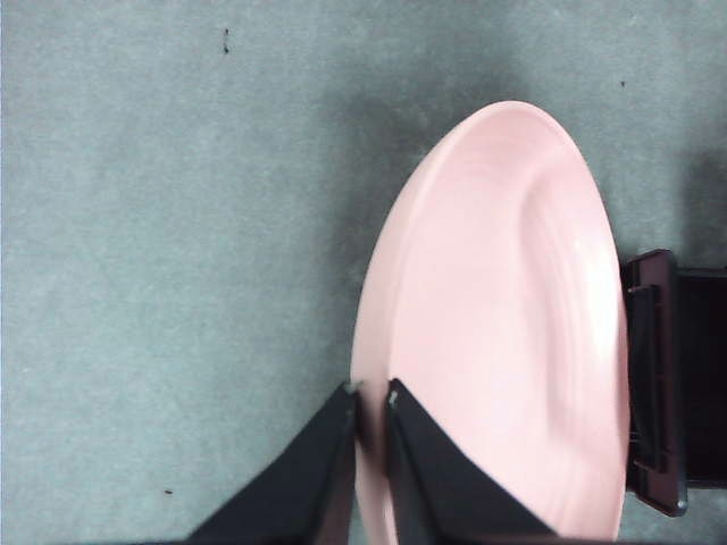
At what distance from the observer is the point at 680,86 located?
30.9cm

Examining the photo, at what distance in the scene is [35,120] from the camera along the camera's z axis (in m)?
0.295

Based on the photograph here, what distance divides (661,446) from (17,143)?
0.362 m

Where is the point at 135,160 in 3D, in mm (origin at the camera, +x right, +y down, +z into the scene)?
(-133, -64, 293)

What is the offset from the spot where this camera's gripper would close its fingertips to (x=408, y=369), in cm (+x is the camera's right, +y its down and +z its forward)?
(1.0, -0.2, 2.6)

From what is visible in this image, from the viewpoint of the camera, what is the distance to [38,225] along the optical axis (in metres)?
0.286

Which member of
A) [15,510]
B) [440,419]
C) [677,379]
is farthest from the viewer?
[15,510]

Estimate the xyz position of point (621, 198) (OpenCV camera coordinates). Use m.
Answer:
(0.144, -0.043, 0.298)

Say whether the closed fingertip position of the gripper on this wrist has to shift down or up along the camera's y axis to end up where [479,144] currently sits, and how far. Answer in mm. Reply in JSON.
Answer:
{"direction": "up", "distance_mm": 72}

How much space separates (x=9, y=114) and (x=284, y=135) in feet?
0.515

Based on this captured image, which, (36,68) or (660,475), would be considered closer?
(660,475)

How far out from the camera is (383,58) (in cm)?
30.7

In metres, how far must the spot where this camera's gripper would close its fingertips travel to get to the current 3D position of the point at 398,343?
0.024

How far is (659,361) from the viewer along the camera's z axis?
0.222 m

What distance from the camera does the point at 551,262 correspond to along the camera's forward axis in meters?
0.232

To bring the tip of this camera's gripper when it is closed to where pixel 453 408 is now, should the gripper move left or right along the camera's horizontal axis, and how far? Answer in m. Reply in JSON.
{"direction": "right", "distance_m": 0.026}

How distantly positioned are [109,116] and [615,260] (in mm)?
282

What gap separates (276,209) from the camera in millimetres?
291

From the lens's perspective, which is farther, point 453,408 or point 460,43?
point 460,43

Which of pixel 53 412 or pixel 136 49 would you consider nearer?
pixel 53 412

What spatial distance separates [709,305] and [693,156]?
0.090 m

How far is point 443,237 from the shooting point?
164 millimetres

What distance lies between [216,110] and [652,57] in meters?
0.261

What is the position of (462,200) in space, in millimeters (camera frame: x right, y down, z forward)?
(30, -24, 171)

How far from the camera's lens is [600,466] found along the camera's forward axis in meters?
0.231

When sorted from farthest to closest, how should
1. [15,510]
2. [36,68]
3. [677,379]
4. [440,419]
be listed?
[36,68] > [15,510] > [677,379] > [440,419]

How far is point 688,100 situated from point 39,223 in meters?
0.380
